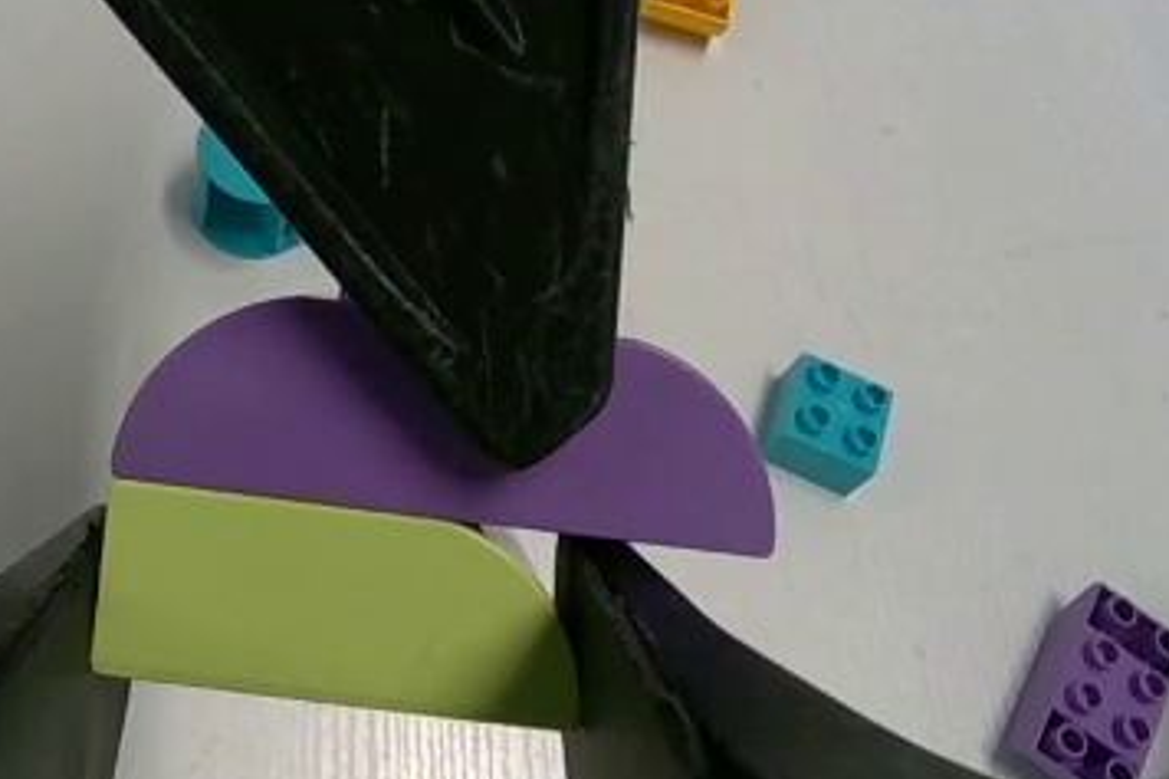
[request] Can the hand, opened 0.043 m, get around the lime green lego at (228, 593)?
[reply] yes
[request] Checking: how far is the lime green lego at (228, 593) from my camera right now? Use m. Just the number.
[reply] 0.121
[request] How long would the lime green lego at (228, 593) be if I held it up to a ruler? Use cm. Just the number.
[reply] 4.4
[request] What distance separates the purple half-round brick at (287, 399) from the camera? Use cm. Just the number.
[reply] 12.1
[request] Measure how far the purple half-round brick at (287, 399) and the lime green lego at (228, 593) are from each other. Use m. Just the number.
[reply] 0.019
